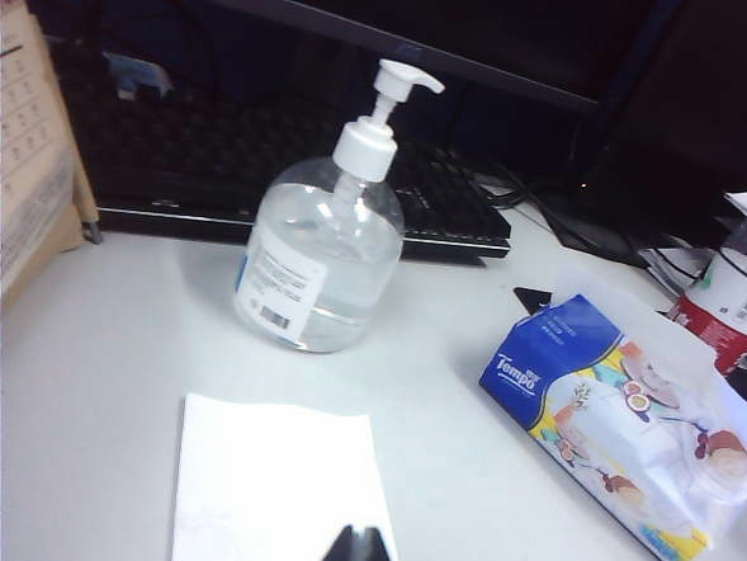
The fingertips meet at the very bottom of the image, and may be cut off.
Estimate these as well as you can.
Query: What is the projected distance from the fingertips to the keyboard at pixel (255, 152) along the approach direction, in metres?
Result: The along-axis distance from the fingertips to the keyboard at pixel (255, 152) works out to 0.366 metres.
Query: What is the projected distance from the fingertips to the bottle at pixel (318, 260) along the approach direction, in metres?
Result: The along-axis distance from the fingertips to the bottle at pixel (318, 260) works out to 0.212 metres.
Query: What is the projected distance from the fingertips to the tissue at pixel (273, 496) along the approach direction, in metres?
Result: The along-axis distance from the fingertips to the tissue at pixel (273, 496) works out to 0.120 metres.
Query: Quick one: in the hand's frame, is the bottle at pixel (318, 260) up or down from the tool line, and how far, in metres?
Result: In the tool frame, the vertical correction needed to align with the bottle at pixel (318, 260) is 0.047 metres down.
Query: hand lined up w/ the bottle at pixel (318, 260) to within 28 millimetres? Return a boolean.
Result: false
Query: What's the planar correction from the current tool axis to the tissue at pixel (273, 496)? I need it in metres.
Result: The alignment correction needed for the tissue at pixel (273, 496) in the tool frame is 0.056 metres to the left and 0.121 metres down.
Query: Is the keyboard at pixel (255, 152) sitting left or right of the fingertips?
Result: To reach the keyboard at pixel (255, 152), the hand has to go left.
